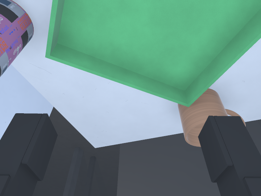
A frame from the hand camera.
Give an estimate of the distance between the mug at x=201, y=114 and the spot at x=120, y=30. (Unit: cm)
18.2
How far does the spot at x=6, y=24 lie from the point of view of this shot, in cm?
20.5
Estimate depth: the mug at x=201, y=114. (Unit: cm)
29.6
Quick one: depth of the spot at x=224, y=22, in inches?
9.6
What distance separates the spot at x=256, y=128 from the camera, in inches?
22.6
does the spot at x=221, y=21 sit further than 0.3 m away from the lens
no
